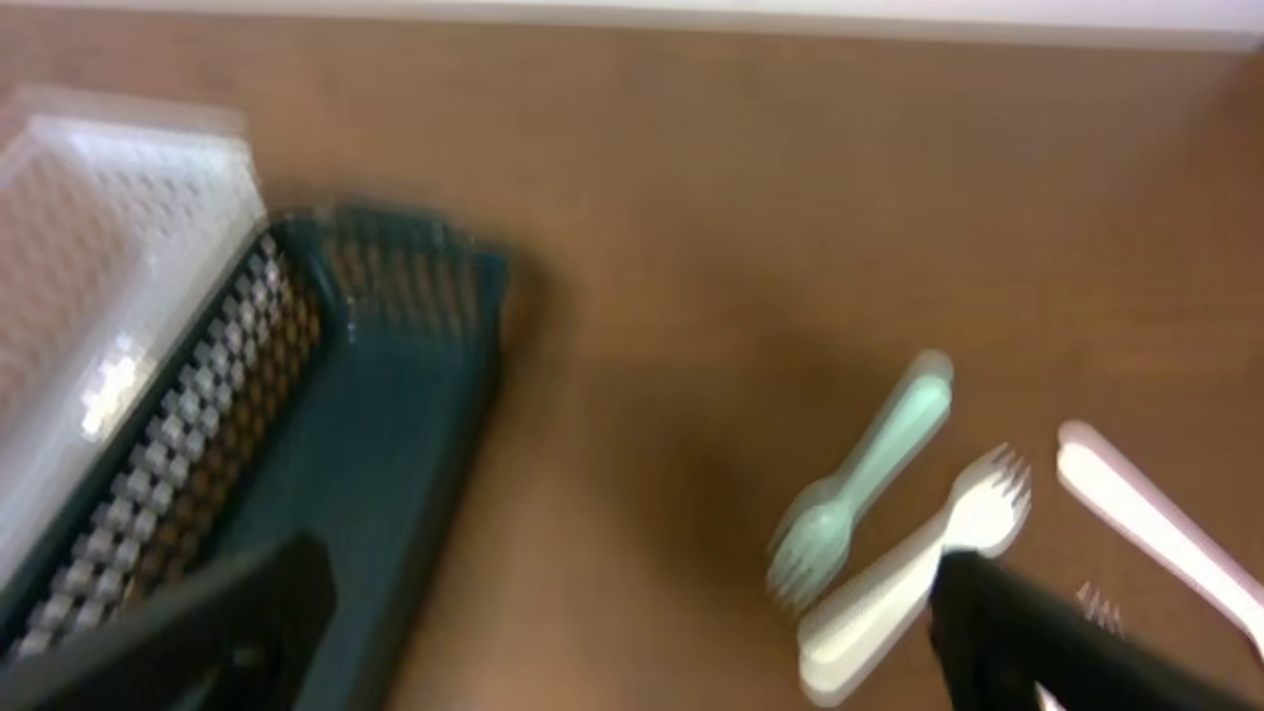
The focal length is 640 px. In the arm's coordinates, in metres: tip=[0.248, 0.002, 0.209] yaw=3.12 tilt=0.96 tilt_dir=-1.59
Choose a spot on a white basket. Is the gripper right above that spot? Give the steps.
White basket: pixel (129, 194)
Spot straight below the gripper: (627, 683)
Error right in the image ≈ -0.279 m
Error up in the image ≈ 0.235 m
Image right, in the arm's axes = (cos(yaw), sin(yaw)) = (cos(3.12), sin(3.12)) = (-1.000, 0.022)
Image up, in the arm's axes = (-sin(yaw), cos(yaw)) = (-0.022, -1.000)
Move = error right × image right + error up × image up = -0.279 × (-1.000, 0.022) + 0.235 × (-0.022, -1.000) = (0.274, -0.241) m
New position = tip + move = (0.248, 0.002) + (0.274, -0.241) = (0.522, -0.239) m
Length of the move = √(0.274² + (-0.241)²) = 0.365 m
Lined up (within 0.02 m)? 0.365 ≥ 0.02, so no
